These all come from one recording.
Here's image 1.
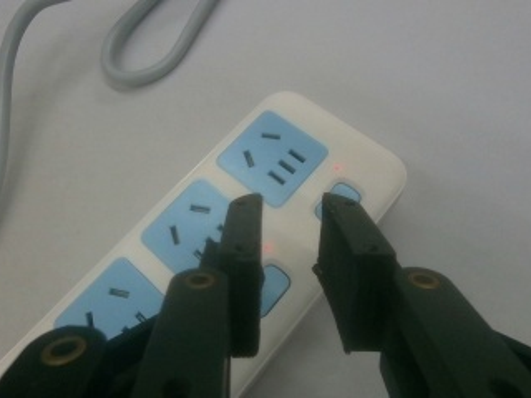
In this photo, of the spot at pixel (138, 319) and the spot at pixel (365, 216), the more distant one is the spot at pixel (138, 319).
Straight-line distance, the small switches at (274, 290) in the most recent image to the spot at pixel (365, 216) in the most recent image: 5.2 centimetres.
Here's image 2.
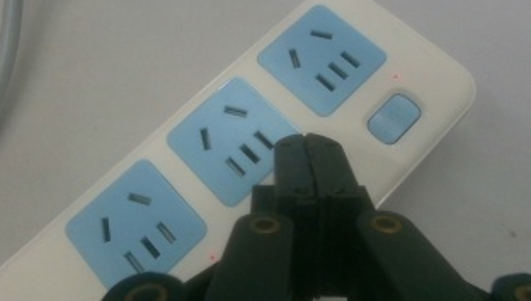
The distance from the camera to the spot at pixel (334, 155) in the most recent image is 8.8 centimetres.
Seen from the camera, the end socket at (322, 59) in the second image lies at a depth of 12.9 centimetres.
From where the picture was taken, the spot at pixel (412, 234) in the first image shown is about 16.0 centimetres away.
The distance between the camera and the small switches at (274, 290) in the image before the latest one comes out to 12.6 centimetres.
